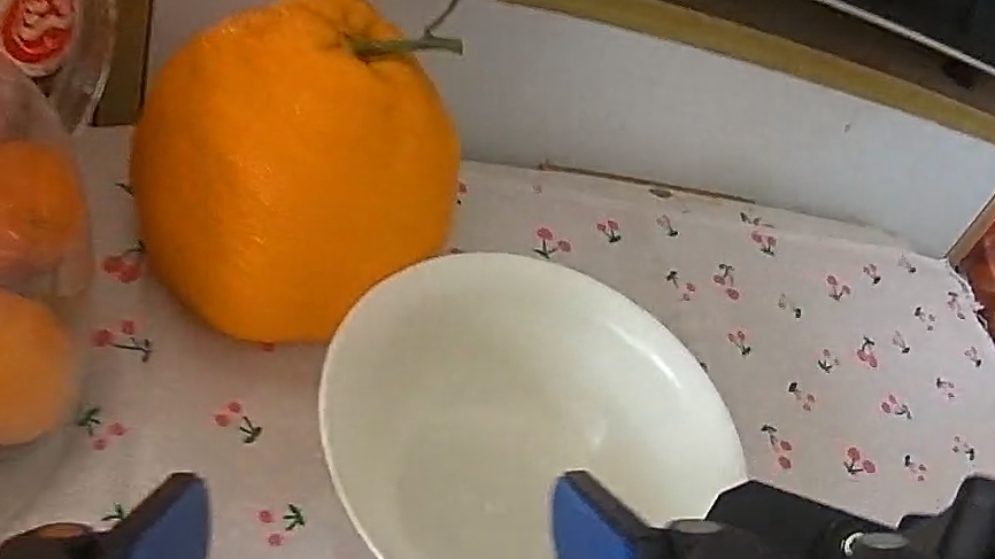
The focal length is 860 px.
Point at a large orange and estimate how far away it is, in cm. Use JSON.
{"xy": [294, 171], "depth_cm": 20.1}
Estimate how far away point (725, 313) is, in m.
0.32
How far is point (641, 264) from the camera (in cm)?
32.0
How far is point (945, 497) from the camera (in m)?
0.28
